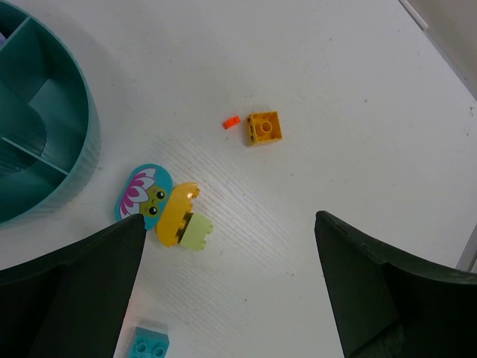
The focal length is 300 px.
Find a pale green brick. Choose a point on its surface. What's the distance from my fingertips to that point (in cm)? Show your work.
Where the fingertips would meet: at (229, 219), depth: about 14.9 cm
Pale green brick: at (197, 231), depth: about 27.0 cm
Ahead = object depth - fingertip depth = 27.0 - 14.9 = 12.1 cm
Right of the fingertips: about -3.3 cm
Down from the fingertips: about 2.7 cm
Total distance = sqrt(ahead^2 + right^2 + down^2) = sqrt(12.1^2 + (-3.3)^2 + 2.7^2) = 12.8 cm
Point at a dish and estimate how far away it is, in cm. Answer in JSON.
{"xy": [74, 148], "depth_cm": 25.1}
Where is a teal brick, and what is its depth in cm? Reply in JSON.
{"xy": [152, 344], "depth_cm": 25.9}
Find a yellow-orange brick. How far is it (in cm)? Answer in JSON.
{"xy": [264, 128], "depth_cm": 32.2}
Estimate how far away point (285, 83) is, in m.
0.35
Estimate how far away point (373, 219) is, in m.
0.38
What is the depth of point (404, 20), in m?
0.43
